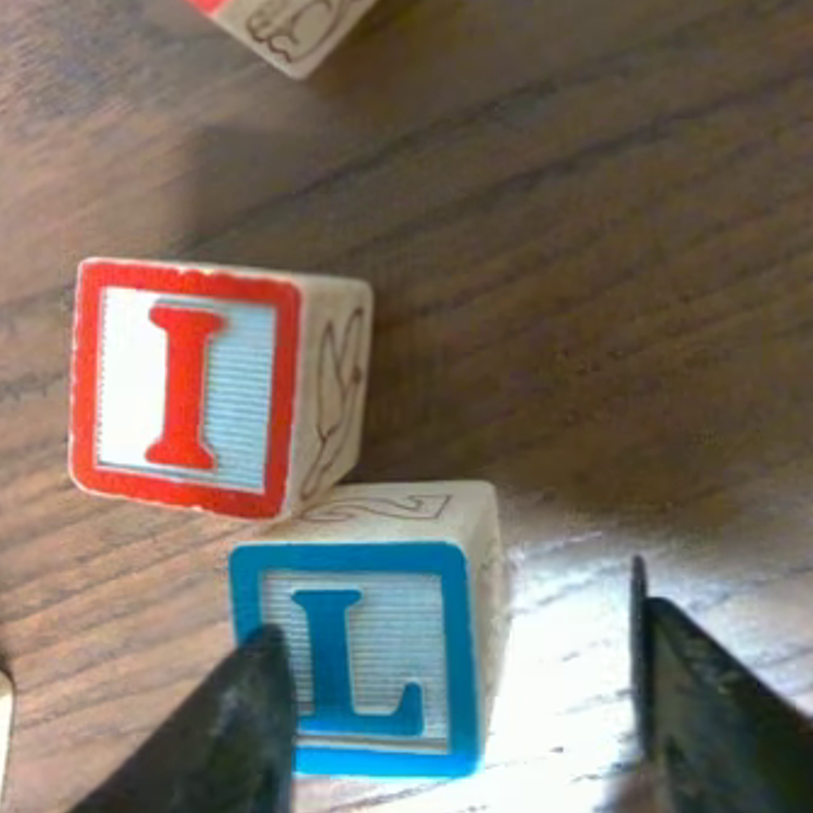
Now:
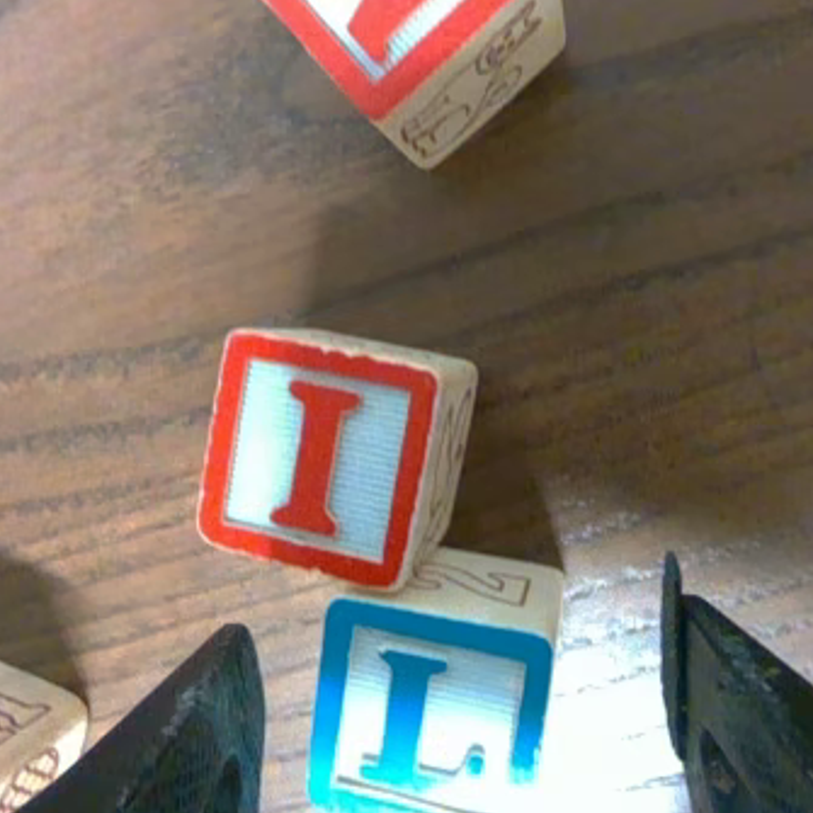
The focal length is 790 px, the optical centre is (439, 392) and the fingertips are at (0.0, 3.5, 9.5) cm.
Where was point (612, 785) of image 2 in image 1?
[553, 708]
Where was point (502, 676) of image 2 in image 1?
[418, 593]
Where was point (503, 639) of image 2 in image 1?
[413, 554]
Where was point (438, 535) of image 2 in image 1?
[341, 462]
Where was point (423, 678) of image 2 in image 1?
[339, 612]
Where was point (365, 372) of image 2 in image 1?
[225, 290]
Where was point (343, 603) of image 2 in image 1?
[246, 547]
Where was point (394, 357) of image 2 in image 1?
[255, 273]
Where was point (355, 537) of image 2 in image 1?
[234, 469]
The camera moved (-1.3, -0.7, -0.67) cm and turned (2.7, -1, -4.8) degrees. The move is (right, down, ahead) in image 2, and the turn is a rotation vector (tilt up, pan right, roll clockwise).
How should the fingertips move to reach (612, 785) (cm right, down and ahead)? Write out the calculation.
Same point in image 1: (553, 708)
Lens distortion: small
With the camera's turn undone = (553, 708) rotated by (-2.7, 1, 4.8) degrees = (541, 762)
Shift in x = 541 - 612 = -71 px
Pixels from centre = 541 - 439 = 102 px
Depth = (focal length * move right - pixels from centre * move ahead) / shift = (790 * (-1.3) - 102 * (-0.67)) / (-71) = (-1027 - (-68.34)) / (-71) = -958.66 / (-71) = 13.5 cm
Right of the camera = (x - centre x) * depth / focal length = (612 - 439) * 13.5 / 790 = 3.0 cm
Down from the camera = (y - centre y) * depth / focal length = (785 - 392) * 13.5 / 790 = 6.7 cm
Offset = (right, down, depth) - fingertips = (3.0, 6.7, 13.5) - (0.0, 3.5, 9.5) = (3.0, 3.2, 4.0) cm
Would closing now pinch that exact spot? no
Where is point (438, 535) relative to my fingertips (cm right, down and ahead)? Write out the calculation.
Same point in image 1: (341, 462)
Lens distortion: small
With the camera's turn undone = (341, 462) rotated by (-2.7, 1, 4.8) degrees = (347, 492)
Shift in x = 347 - 438 = -91 px
Pixels from centre = 347 - 439 = -92 px
Depth = (focal length * move right - pixels from centre * move ahead) / shift = (790 * (-1.3) - (-92) * (-0.67)) / (-91) = (-1027 - 61.64) / (-91) = -1088.64 / (-91) = 12.0 cm
Right of the camera = (x - centre x) * depth / focal length = (438 - 439) * 12.0 / 790 = 0.0 cm
Down from the camera = (y - centre y) * depth / focal length = (535 - 392) * 12.0 / 790 = 2.2 cm
Offset = (right, down, depth) - fingertips = (0.0, 2.2, 12.0) - (0.0, 3.5, 9.5) = (0.0, -1.3, 2.5) cm
Would closing now pinch that exact spot? no
